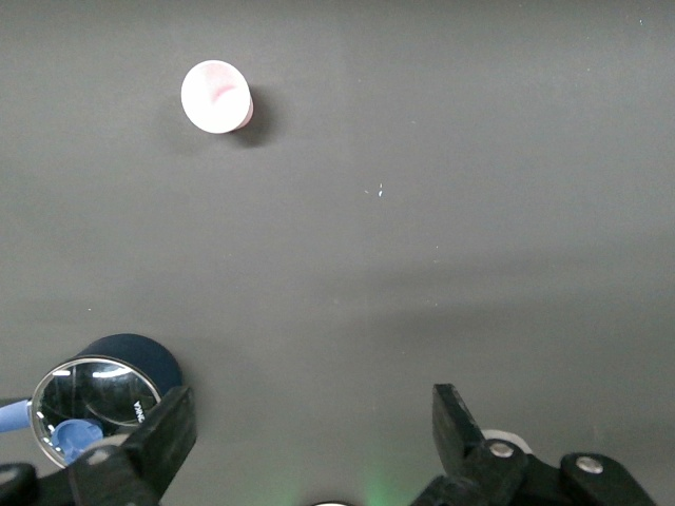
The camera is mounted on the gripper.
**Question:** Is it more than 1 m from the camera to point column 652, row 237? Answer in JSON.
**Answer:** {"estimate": false}

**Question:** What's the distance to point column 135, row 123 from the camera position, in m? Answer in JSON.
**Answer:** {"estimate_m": 0.532}

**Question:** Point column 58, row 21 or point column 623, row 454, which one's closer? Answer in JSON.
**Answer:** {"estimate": "point column 58, row 21"}

